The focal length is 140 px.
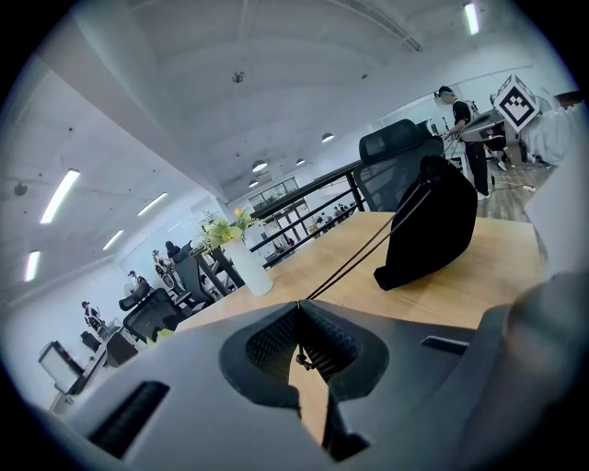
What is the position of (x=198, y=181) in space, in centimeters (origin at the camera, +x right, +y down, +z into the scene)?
(-199.1, -108.0, 242.2)

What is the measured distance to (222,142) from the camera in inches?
120.17

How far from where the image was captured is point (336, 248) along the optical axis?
0.547 m

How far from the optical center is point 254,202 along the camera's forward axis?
642.3 centimetres

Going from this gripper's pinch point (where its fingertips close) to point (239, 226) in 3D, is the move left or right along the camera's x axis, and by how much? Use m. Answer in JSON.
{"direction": "left", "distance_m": 0.199}

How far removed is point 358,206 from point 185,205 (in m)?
4.966

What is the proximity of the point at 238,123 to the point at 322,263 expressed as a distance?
3.960 meters

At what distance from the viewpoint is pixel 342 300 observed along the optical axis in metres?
0.314

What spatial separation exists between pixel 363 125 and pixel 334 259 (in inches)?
238.16

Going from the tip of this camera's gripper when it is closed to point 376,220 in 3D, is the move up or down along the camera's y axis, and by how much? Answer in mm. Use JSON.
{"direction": "up", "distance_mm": 117}

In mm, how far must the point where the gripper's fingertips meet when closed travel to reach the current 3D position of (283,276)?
454

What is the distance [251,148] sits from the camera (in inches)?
157.23

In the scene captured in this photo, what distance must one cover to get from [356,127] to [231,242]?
6142mm

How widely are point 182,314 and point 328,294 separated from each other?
4.418 feet

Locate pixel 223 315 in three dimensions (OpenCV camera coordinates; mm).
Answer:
(-283, 323, 465)

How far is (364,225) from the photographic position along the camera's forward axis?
595 millimetres

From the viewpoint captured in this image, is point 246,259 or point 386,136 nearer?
point 246,259

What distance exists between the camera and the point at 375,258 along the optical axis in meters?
0.383

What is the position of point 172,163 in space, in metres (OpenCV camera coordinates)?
(-1.607, -0.930, 1.350)

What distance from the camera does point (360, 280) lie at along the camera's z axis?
0.344 metres

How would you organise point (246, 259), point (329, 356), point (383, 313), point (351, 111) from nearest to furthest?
point (329, 356)
point (383, 313)
point (246, 259)
point (351, 111)

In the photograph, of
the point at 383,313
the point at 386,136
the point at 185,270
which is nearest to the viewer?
the point at 383,313

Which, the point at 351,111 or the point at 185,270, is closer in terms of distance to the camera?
the point at 185,270

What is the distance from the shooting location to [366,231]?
545 mm

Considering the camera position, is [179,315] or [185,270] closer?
[179,315]

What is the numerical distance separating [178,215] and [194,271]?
3.809 m

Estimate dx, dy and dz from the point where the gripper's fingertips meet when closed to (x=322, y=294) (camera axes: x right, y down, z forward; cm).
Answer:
(6.8, 11.5, 25.3)
